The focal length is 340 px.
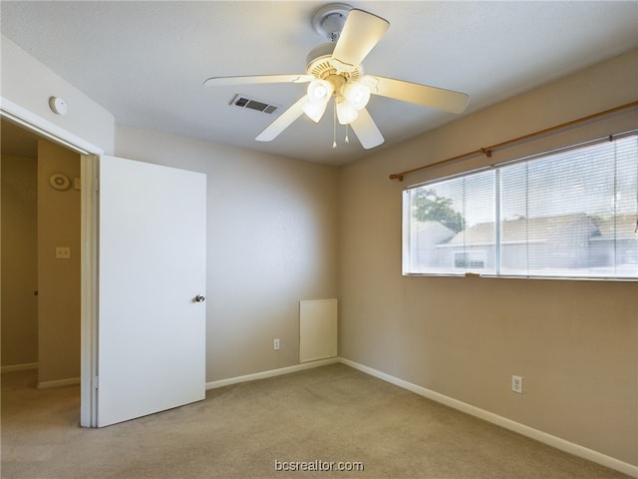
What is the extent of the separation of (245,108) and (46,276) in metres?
2.72

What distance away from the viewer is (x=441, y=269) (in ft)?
10.1

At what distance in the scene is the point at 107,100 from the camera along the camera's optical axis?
2.57 m

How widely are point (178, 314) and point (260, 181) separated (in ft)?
5.31

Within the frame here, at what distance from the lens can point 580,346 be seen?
2.13 m

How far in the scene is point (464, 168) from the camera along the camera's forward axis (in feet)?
9.34

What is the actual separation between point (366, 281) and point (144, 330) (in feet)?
7.44

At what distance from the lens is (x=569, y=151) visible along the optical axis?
2215 millimetres

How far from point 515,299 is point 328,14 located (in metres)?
2.23

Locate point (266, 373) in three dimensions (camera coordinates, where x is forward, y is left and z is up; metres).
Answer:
(3.65, 0.56, -1.45)

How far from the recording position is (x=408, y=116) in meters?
2.82

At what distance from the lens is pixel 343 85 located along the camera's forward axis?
5.15ft

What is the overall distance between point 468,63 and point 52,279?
4.17 m

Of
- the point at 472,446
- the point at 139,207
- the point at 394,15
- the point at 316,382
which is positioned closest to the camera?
the point at 394,15

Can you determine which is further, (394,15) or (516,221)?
(516,221)

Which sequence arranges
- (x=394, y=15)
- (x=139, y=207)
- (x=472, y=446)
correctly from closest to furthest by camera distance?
1. (x=394, y=15)
2. (x=472, y=446)
3. (x=139, y=207)

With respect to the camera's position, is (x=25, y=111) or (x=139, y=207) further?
(x=139, y=207)

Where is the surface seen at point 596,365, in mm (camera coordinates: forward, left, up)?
(2066, -1693, -769)

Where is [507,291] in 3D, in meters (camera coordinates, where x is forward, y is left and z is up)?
(2.52, -1.40, -0.39)

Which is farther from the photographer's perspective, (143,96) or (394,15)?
(143,96)

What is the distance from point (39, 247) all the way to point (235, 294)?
204 centimetres

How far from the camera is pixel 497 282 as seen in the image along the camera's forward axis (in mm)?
2582

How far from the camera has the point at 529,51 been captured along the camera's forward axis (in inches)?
77.7
